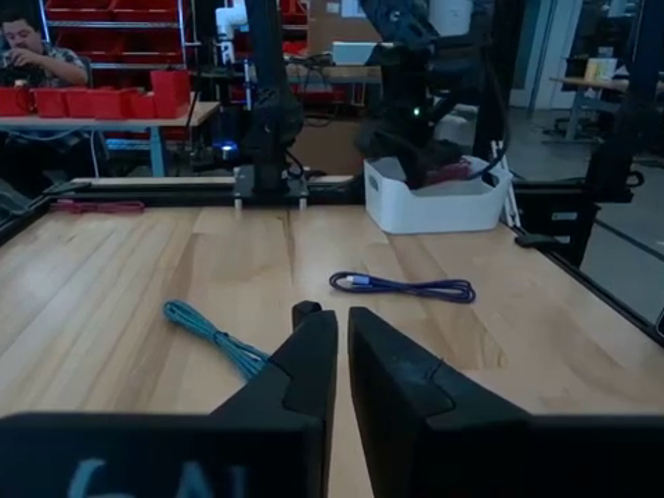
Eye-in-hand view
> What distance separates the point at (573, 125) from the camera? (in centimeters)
~505.6 cm
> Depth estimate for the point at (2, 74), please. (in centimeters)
~213.7 cm
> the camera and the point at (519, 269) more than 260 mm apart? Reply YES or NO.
YES
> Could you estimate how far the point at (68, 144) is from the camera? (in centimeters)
~257.5 cm
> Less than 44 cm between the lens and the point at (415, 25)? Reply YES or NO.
NO
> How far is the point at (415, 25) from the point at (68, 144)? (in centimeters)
~262.9 cm
